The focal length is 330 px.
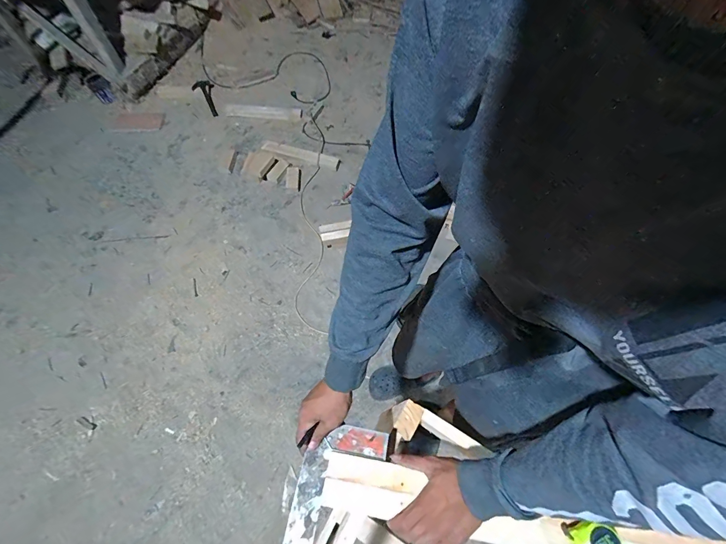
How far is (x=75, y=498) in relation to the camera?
1.164 meters

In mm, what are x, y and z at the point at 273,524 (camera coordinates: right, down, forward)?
(-306, 865, 1125)

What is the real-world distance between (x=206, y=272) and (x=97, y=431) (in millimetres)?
737

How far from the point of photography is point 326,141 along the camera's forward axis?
6.382 ft

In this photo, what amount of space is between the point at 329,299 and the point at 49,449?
1.199 m

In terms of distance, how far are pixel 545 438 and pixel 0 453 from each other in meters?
1.853

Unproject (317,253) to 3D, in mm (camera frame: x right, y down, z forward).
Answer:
(-219, -92, 1592)

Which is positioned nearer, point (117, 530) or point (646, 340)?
point (646, 340)

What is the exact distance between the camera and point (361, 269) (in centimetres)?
41.3

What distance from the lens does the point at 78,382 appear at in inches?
54.61

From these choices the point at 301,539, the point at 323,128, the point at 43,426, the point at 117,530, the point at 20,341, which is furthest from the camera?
the point at 323,128

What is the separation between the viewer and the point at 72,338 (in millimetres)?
1463

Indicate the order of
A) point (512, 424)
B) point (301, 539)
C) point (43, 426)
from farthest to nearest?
point (43, 426) > point (512, 424) > point (301, 539)

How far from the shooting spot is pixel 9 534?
43.34 inches

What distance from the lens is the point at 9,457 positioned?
48.19 inches

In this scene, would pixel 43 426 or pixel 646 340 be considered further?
pixel 43 426

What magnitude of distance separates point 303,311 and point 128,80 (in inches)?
68.39

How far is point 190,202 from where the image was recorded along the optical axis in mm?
1722

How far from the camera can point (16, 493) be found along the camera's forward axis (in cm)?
116.4

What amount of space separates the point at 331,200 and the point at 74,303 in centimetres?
129.6

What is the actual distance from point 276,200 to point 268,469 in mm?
1214

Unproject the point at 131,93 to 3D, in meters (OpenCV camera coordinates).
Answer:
(-1.378, -1.066, 1.956)

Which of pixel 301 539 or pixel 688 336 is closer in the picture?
pixel 688 336
